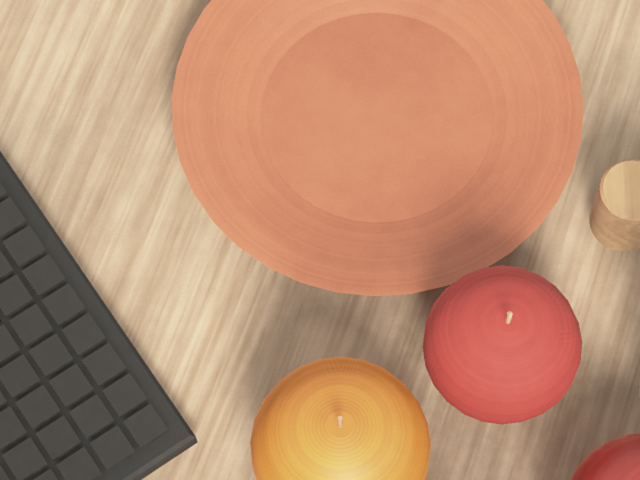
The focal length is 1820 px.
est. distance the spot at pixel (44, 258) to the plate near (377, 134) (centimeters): 18.4
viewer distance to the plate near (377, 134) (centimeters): 94.9
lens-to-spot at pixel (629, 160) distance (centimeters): 89.8
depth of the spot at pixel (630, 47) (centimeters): 97.0
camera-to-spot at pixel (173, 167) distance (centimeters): 94.8
